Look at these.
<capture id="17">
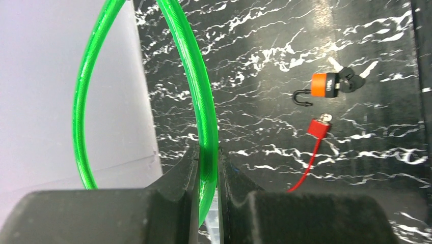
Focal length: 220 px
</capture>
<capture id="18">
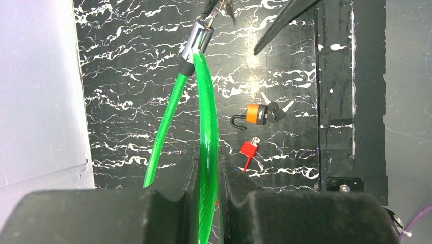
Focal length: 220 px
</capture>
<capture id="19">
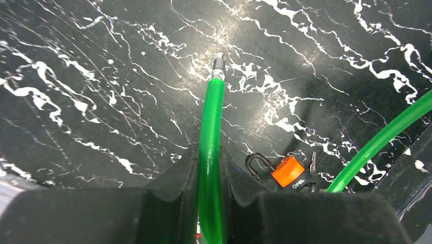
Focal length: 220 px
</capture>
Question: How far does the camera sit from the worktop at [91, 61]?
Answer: About 315 millimetres from the camera.

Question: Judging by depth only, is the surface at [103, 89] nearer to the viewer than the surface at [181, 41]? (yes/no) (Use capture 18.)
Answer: no

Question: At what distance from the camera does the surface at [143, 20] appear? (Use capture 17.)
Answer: Somewhere near 747 millimetres.

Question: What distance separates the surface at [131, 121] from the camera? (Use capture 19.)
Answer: 330 millimetres, roughly.

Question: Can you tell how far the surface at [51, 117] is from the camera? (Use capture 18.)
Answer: Somewhere near 655 millimetres.

